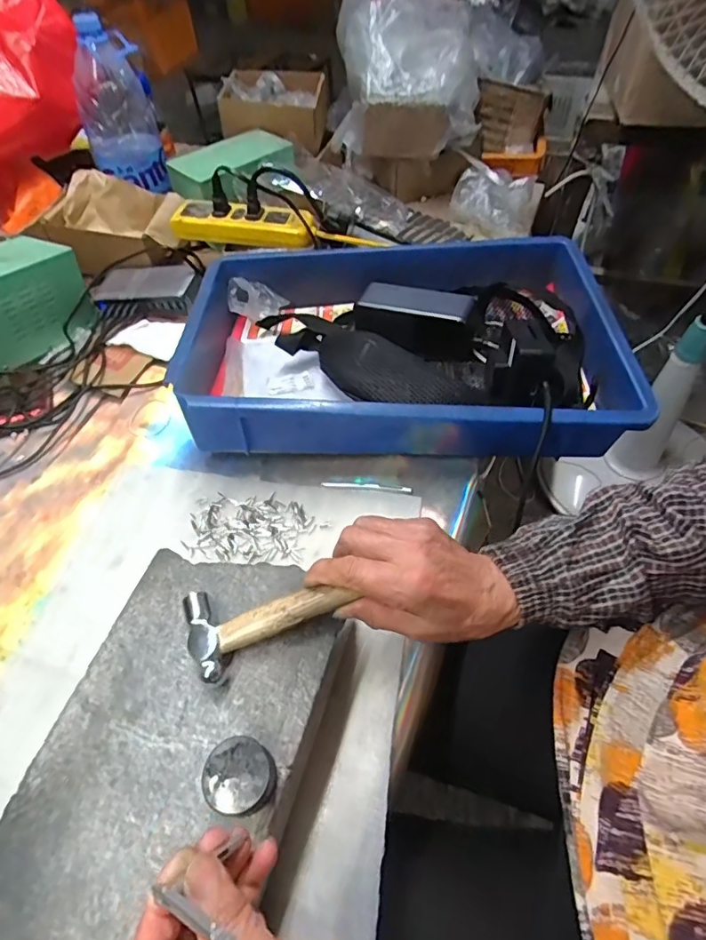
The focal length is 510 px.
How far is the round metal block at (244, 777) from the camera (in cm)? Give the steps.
Edge pixels: (239, 735), (239, 818)
Physical span ≈ 4.7 cm
Apparent span = 818 - 735 = 83 px
Depth = focal length × physical span / apparent span = 510 × 4.7 / 83 = 28.9 cm
